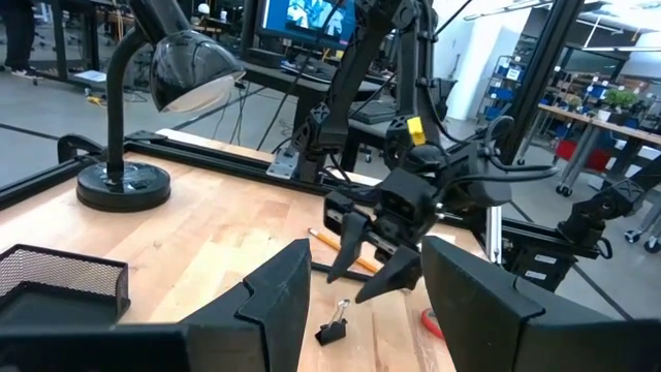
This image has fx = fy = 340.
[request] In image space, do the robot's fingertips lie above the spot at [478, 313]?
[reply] yes
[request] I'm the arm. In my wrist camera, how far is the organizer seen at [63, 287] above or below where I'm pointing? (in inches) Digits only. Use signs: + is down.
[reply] 5.9
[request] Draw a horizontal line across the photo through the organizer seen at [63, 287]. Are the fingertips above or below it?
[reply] above
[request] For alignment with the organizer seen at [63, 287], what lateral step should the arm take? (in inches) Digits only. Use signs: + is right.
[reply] -11.0
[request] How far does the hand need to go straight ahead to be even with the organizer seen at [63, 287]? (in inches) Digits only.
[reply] 7.1
